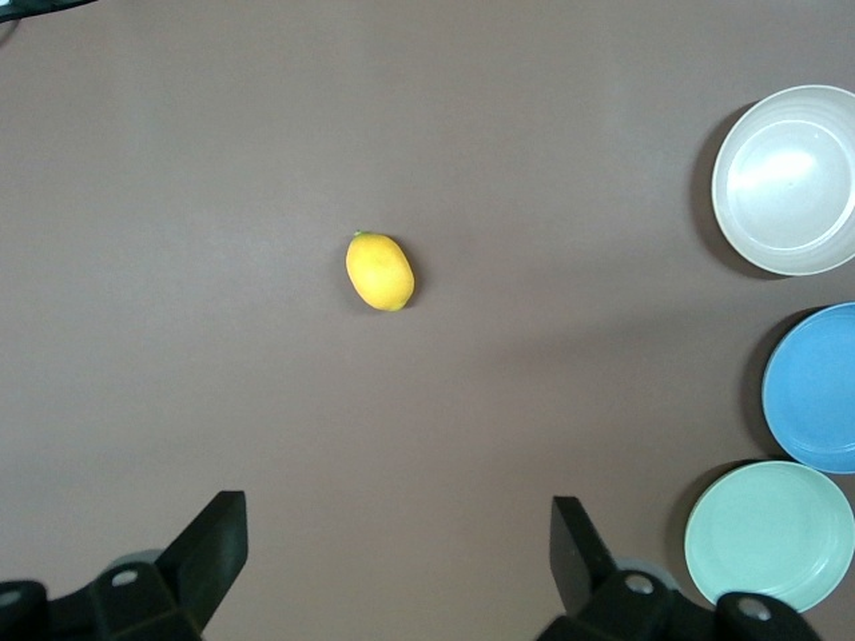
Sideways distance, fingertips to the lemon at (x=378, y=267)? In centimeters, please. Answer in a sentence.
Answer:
The lateral move that lines the hand up with the lemon at (x=378, y=267) is 4.4cm left.
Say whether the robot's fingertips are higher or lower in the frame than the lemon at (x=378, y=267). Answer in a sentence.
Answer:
In the frame, the robot's fingertips appear lower than the lemon at (x=378, y=267).
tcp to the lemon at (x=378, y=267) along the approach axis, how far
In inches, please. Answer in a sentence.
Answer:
Along the tool axis, the lemon at (x=378, y=267) sits beyond the tool tip by 14.6in.
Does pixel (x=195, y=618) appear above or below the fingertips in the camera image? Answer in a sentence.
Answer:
In the camera image, pixel (x=195, y=618) is below the fingertips.
